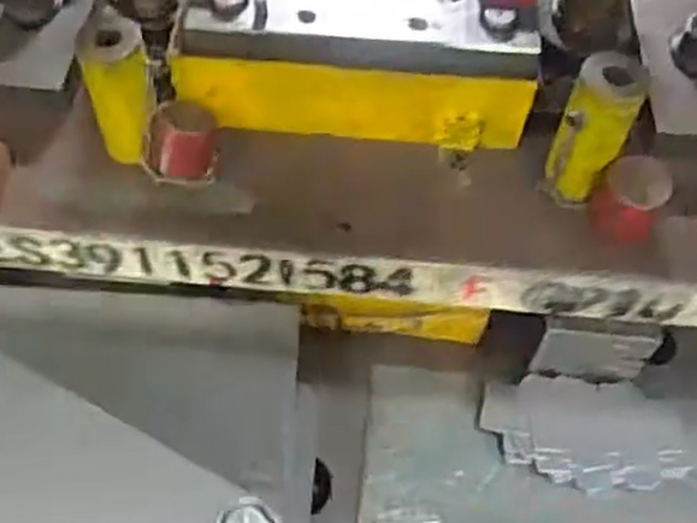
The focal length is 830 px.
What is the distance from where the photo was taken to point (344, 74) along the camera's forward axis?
0.546m

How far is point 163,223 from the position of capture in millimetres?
561

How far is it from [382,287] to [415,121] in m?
0.114

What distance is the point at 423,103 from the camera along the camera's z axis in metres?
0.549

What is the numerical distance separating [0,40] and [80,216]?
147 mm

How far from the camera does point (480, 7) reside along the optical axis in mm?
520

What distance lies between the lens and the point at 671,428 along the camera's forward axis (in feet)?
1.971

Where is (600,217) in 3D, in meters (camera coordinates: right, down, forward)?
(0.162, -0.029, 0.542)

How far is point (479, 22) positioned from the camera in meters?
0.514

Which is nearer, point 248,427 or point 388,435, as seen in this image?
point 248,427

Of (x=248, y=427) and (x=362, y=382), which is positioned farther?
(x=362, y=382)

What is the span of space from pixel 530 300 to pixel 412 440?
0.132 metres

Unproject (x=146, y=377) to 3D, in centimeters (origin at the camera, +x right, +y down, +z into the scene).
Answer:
(-13.0, 7.4, 52.7)

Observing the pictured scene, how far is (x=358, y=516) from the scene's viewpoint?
57.1cm

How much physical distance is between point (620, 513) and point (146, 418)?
0.321 m

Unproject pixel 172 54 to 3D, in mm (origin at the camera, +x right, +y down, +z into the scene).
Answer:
(-114, -133, 524)

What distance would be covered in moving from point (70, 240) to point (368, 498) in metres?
0.267

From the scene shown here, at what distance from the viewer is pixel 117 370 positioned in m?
0.525

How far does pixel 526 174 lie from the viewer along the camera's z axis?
0.559 m

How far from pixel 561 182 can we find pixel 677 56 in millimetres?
141
